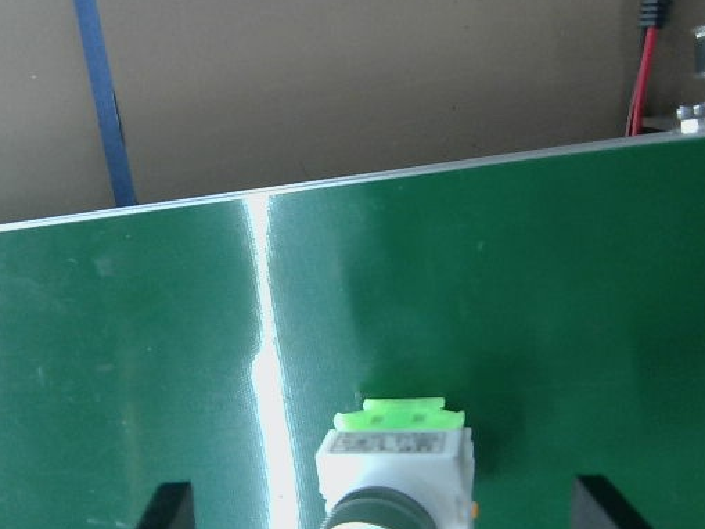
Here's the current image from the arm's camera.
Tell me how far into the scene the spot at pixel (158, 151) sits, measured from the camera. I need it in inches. About 10.5 in.
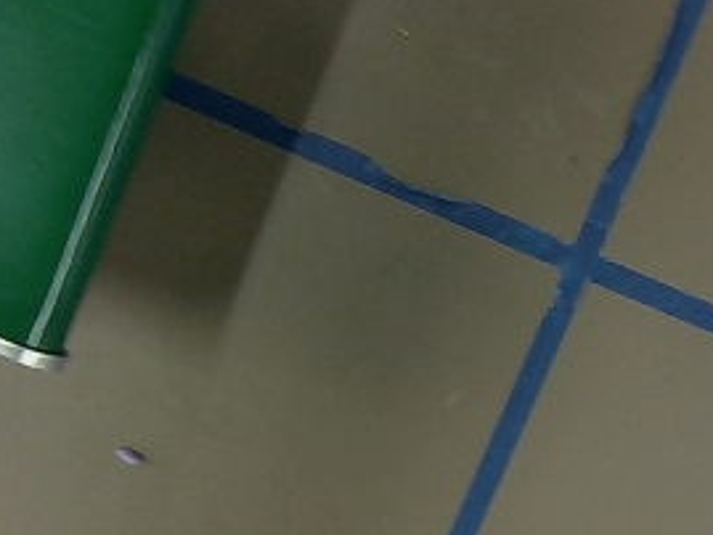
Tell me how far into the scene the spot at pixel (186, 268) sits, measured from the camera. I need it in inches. About 17.9 in.
